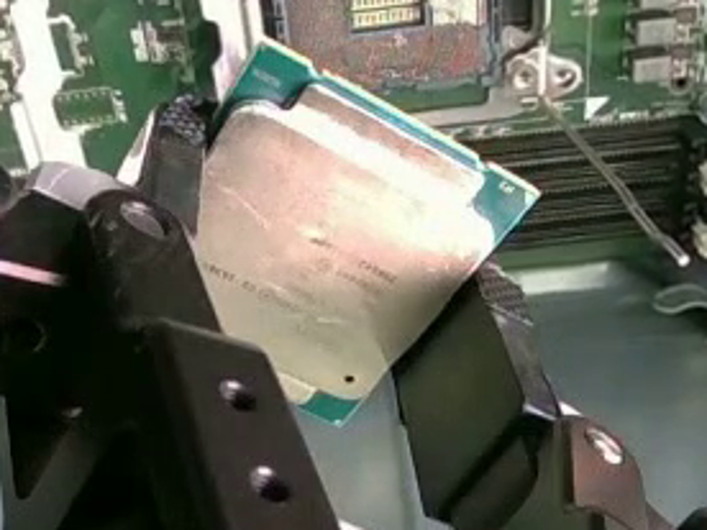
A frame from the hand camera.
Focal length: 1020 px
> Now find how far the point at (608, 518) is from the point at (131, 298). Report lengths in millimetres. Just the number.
53
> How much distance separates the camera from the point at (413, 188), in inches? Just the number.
5.6
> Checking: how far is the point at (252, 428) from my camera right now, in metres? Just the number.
0.086
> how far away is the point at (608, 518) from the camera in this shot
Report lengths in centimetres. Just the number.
10.5
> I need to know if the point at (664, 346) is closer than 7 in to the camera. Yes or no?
no
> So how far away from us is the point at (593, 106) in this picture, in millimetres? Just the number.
291
